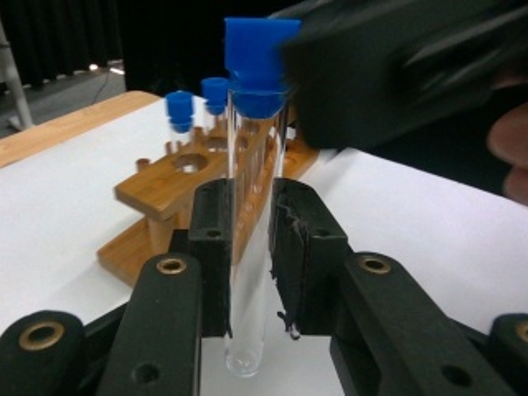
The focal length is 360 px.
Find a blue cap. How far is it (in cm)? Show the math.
Location: (180, 99)
Edge pixels: (179, 91), (179, 131)
Span in the image = 131 - 91 = 40 px
True span ~ 2.2 cm
Depth = focal length * true span / span in the image = 360 * 2.2 / 40 = 19.8 cm
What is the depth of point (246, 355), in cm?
10.2
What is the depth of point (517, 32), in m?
0.064
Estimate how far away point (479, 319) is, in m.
0.237
